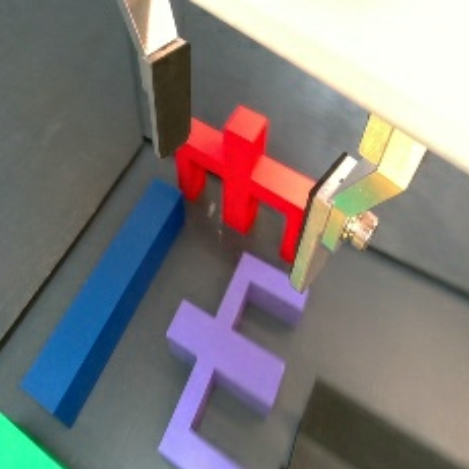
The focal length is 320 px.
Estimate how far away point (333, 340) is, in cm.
30.6
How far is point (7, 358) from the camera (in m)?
0.304
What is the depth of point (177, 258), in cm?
35.0
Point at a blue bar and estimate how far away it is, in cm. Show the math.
Pixel: (72, 362)
Endpoints: (84, 285), (133, 313)
Size in the image = √((133 - 84)² + (313 - 285)²) = 56 px
Real size ≈ 5.0 cm
Depth = focal length × real size / size in the image = 320 × 5.0 / 56 = 28.6 cm
